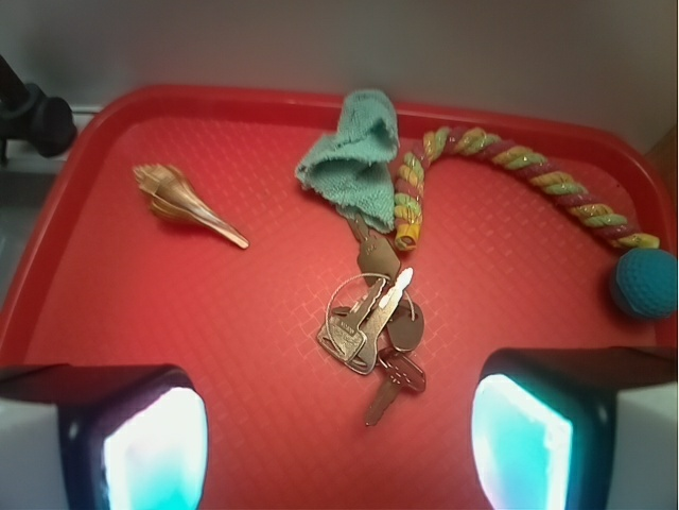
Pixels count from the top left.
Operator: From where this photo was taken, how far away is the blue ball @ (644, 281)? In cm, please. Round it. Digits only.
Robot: 17
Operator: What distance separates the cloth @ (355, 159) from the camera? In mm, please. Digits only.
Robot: 207
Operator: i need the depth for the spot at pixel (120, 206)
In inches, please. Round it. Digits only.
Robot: 9
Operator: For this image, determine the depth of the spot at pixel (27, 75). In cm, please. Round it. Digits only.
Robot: 26
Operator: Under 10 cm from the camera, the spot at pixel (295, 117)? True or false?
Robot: False.
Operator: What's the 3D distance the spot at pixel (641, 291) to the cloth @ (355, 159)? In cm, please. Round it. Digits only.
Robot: 17
